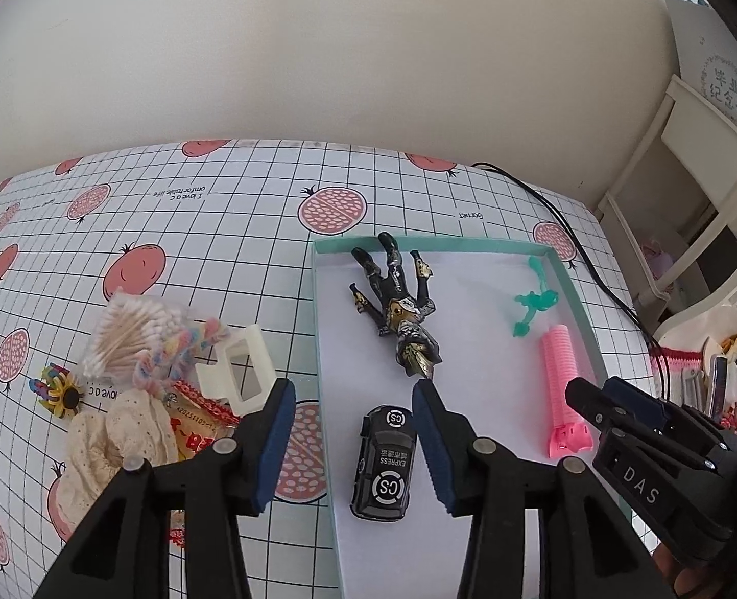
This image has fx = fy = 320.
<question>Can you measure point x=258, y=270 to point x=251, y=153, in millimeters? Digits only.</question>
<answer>181</answer>
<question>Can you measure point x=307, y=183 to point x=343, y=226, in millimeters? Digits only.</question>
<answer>75</answer>
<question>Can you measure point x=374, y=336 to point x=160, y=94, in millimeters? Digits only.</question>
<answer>486</answer>
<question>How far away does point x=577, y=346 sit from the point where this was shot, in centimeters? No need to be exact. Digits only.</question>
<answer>24</answer>
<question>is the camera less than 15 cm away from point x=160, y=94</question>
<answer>Nope</answer>
